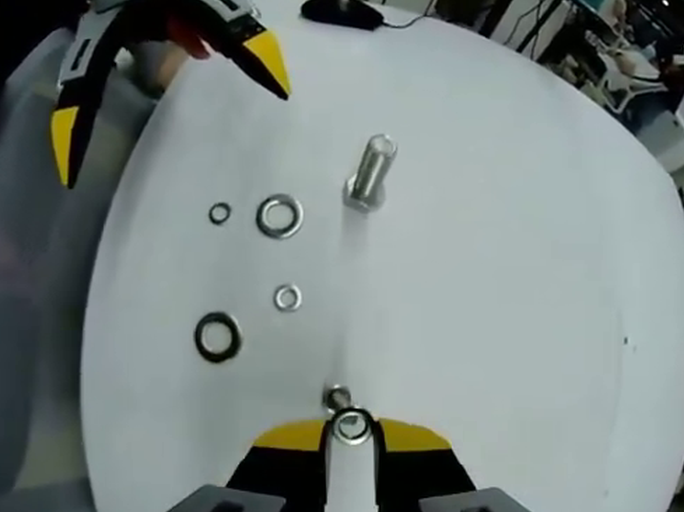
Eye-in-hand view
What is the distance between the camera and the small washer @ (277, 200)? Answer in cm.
around 21 cm

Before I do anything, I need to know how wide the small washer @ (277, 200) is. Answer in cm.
around 3 cm

